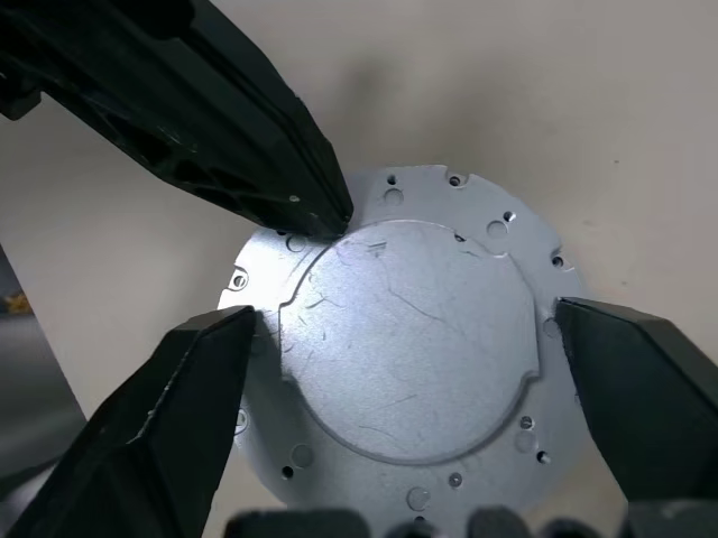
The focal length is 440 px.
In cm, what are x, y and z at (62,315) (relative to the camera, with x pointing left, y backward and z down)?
(8.6, -13.0, 1.4)

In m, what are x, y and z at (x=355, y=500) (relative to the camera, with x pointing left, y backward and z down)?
(0.000, -0.091, 0.048)

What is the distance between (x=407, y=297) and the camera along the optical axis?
0.316ft

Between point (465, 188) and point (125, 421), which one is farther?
point (465, 188)

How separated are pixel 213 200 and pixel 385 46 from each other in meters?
0.08

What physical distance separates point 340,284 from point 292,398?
0.03 meters

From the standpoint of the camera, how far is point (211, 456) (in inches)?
2.82

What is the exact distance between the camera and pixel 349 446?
0.303 feet

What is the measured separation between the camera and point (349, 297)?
0.10 meters

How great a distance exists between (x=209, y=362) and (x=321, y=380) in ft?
0.09

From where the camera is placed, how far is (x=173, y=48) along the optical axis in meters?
0.07

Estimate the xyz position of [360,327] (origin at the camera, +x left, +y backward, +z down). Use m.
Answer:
(-0.001, -0.096, 0.013)

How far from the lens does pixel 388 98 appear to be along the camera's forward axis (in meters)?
0.14

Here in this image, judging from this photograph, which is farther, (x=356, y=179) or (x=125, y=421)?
(x=356, y=179)

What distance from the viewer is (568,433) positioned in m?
0.09

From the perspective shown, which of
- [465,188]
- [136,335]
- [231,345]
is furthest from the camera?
[136,335]

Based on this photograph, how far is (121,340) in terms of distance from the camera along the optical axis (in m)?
0.13

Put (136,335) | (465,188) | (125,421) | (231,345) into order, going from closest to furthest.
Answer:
(125,421)
(231,345)
(465,188)
(136,335)

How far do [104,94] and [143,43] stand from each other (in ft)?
0.04

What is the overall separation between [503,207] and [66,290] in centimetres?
12.4

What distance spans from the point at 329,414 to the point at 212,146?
0.06 meters

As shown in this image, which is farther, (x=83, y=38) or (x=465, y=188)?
(x=465, y=188)

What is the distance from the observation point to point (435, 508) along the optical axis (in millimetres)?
91
